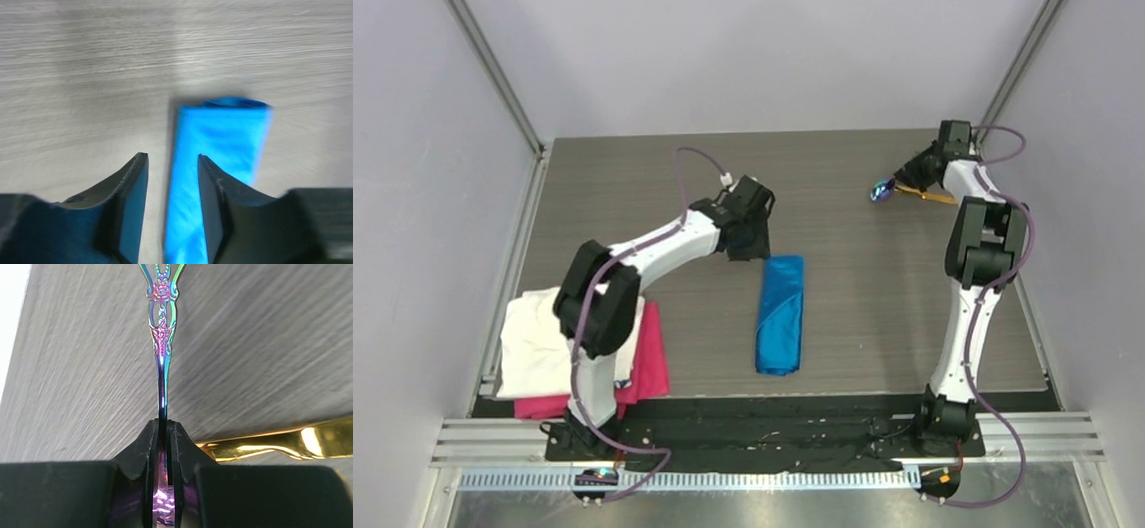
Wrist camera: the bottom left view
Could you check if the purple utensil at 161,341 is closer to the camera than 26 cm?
yes
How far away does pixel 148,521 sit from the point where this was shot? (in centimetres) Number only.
8.2
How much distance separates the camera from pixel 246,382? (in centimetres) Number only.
13.5
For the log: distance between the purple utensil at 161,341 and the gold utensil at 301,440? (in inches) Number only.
3.5
